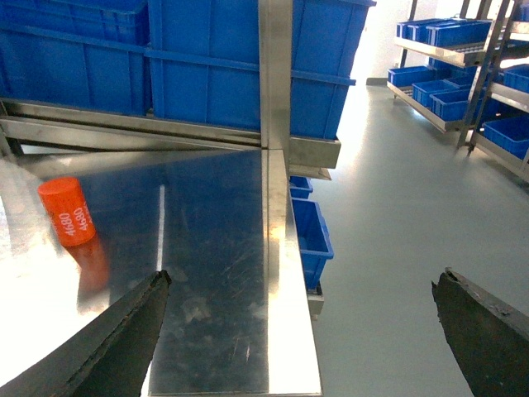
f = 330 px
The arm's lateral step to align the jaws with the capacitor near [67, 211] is 27.8 cm to the left.
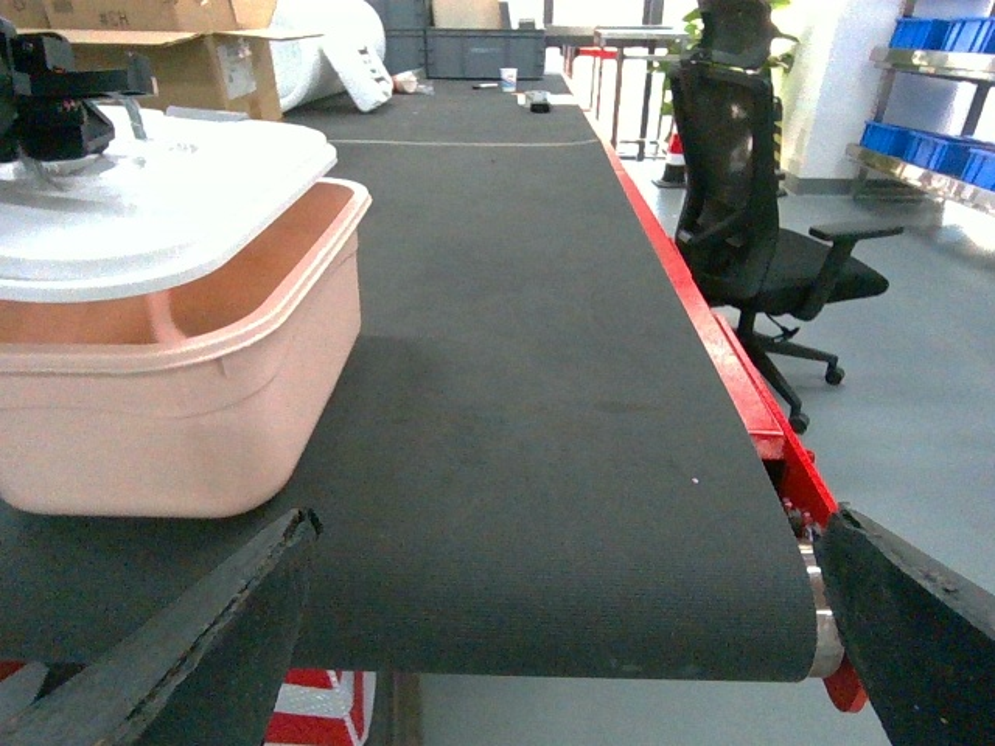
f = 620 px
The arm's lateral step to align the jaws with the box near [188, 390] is 17.9 cm to the left.
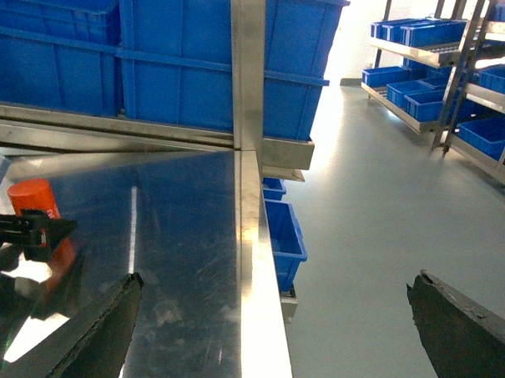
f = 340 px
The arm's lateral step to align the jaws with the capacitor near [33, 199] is 27.5 cm to the left.
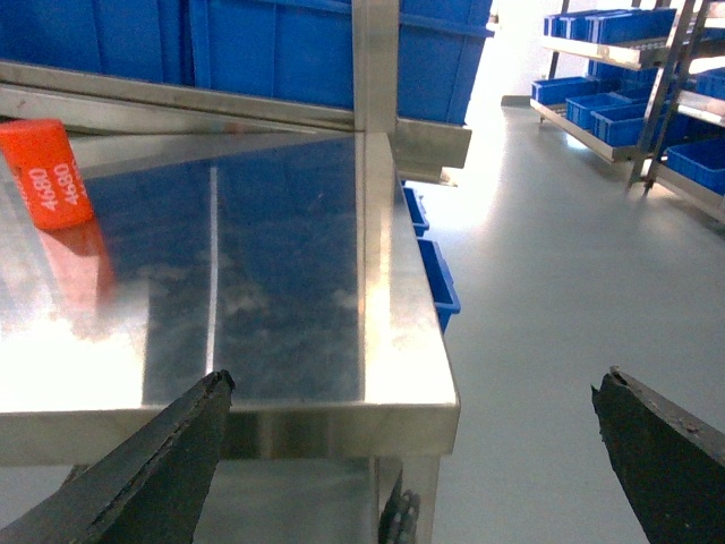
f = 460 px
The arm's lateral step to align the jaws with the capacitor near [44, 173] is 28.2 cm to the left.
